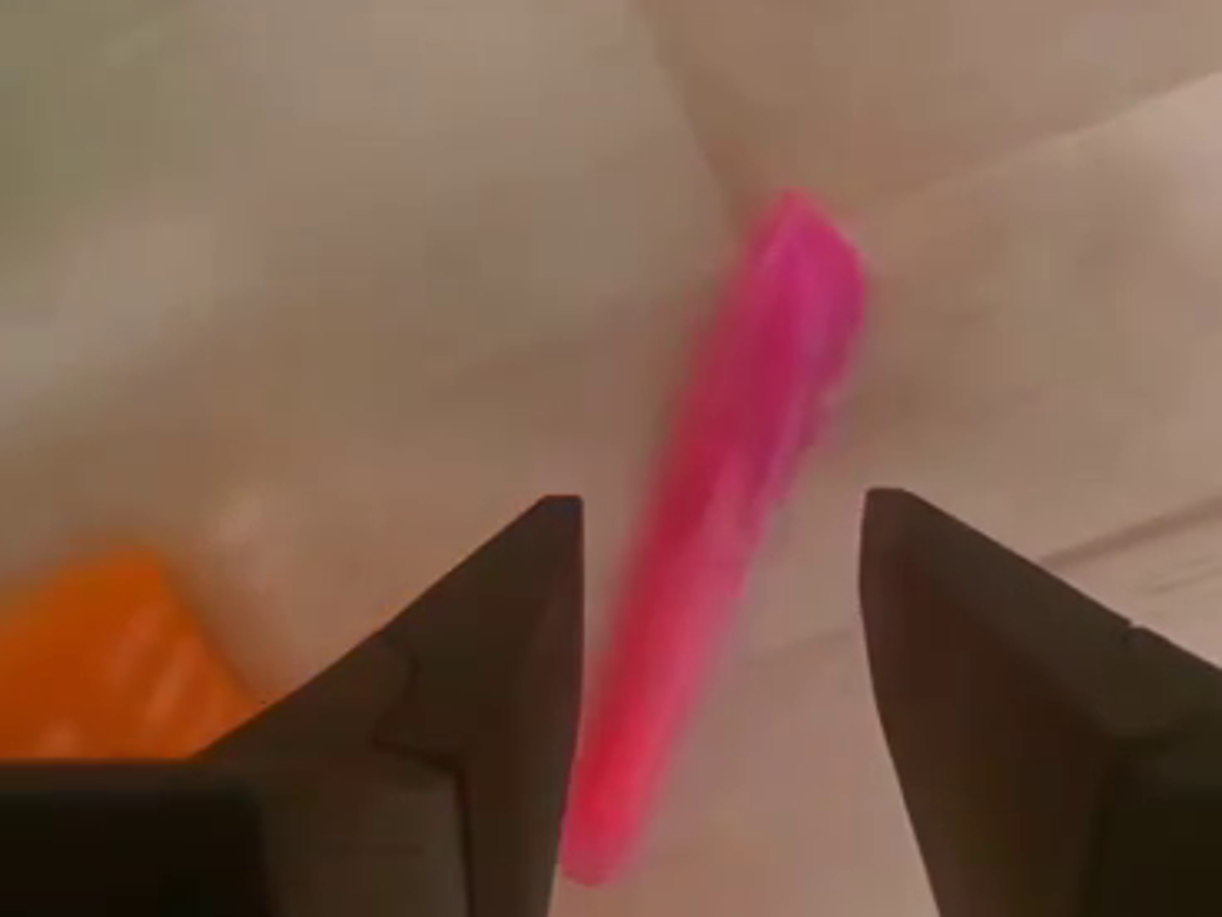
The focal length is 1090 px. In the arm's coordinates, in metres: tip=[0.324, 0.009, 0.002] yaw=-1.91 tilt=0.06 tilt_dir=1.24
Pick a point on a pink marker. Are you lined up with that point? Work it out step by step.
Pink marker: pixel (782, 340)
Where the gripper would land: (730, 487)
Gap right in the picture ≈ 0.004 m
Gap up in the picture ≈ 0.017 m
Picture right, in the arm's axes = (cos(yaw), sin(yaw)) = (cos(-1.91), sin(-1.91)) = (-0.333, -0.943)
Picture up, in the arm's axes = (-sin(yaw), cos(yaw)) = (0.943, -0.333)
Move = gap right · picture right + gap up · picture up = 0.004 · (-0.333, -0.943) + 0.017 · (0.943, -0.333) = (0.015, -0.009) m
Goal = tip + move = (0.324, 0.009) + (0.015, -0.009) = (0.339, 0.000) m
Distance to move = √(0.015² + (-0.009)²) = 0.017 m
Lined up (within 0.02 m)? 0.017 < 0.02, so yes
